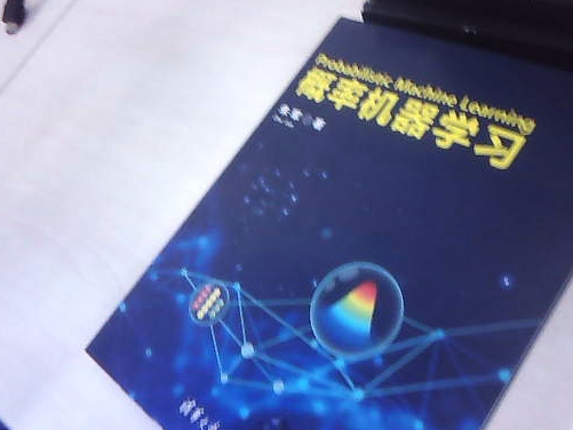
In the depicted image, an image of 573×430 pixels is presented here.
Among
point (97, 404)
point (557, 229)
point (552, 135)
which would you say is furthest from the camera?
point (97, 404)

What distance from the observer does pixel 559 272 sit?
0.718ft

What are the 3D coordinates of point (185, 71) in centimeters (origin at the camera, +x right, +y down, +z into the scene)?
(-7.8, -11.2, 41.5)

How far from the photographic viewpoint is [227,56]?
0.404 meters

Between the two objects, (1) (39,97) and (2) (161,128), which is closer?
(2) (161,128)

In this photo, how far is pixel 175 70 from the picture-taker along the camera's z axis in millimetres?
420

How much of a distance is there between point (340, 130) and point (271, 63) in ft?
0.356

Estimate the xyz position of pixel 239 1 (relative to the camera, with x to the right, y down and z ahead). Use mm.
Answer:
(-37, -172, 428)

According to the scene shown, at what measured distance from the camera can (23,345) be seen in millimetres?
351

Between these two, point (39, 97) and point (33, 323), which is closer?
point (33, 323)

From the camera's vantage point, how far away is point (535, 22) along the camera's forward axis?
0.272 metres

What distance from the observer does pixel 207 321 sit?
0.280m

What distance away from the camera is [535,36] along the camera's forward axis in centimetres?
27.3

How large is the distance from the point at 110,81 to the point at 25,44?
0.139 metres

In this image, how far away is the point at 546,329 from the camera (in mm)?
233

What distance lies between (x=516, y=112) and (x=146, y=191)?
0.802 ft

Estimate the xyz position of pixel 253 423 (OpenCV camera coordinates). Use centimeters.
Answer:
(-1.5, 9.8, 24.5)

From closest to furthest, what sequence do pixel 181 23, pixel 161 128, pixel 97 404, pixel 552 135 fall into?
pixel 552 135 → pixel 97 404 → pixel 161 128 → pixel 181 23

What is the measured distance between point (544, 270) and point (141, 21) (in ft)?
1.286

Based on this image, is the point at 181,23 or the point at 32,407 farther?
the point at 181,23

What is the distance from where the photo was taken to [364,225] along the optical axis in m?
0.268

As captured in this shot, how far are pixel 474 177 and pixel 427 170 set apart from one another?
0.024 meters

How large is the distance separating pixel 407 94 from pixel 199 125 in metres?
0.158
